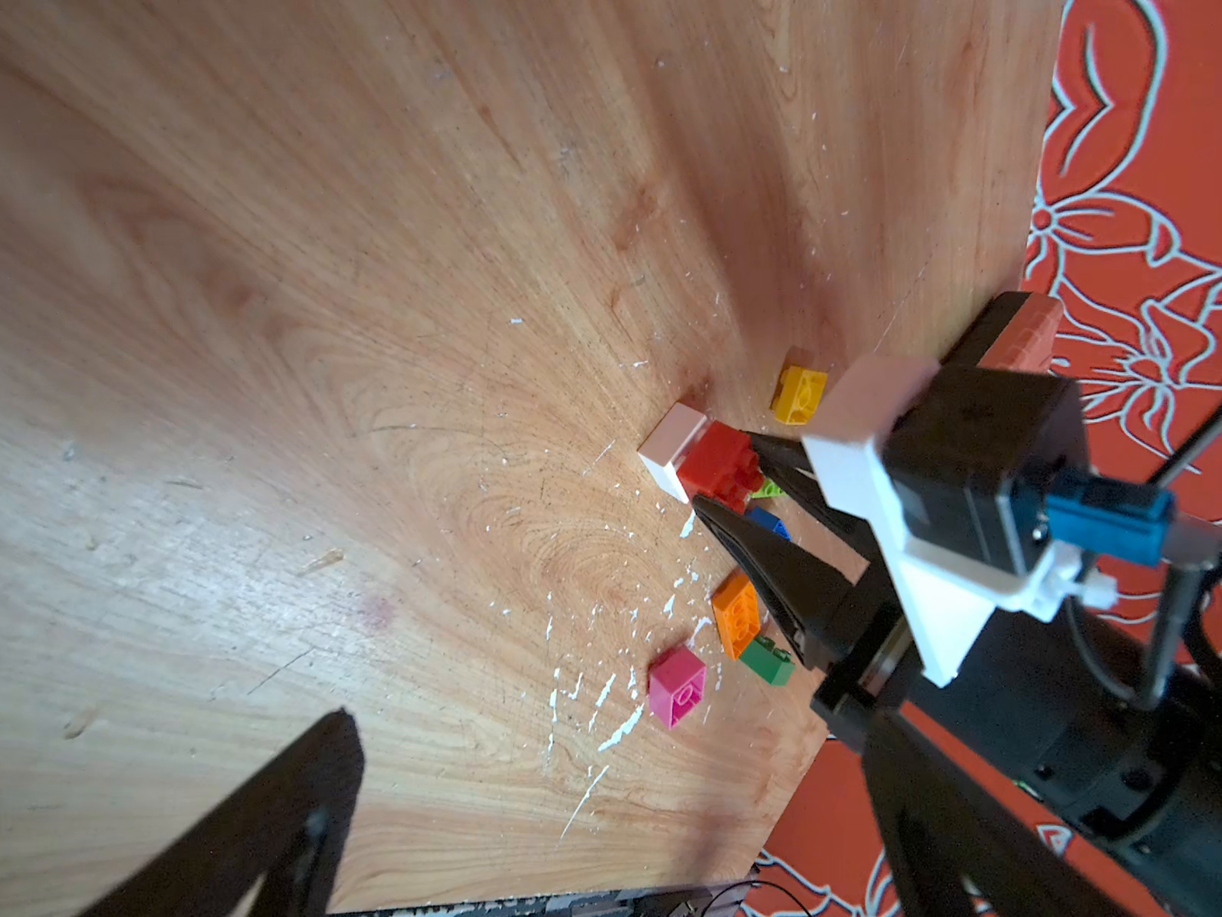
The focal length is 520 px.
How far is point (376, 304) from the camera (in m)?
0.149
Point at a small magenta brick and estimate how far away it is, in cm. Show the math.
Pixel: (675, 678)
Opposite edges: (650, 709), (700, 660)
Apparent size = √((700 - 650)² + (709 - 660)²) = 70 px
Physical size ≈ 4.2 cm
Depth = focal length × physical size / apparent size = 520 × 4.2 / 70 = 31.2 cm
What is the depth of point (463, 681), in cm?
22.5
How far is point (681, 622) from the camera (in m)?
0.336
